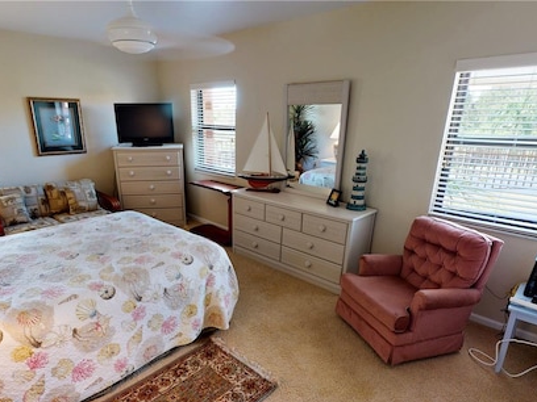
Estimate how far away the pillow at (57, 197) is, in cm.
390.3
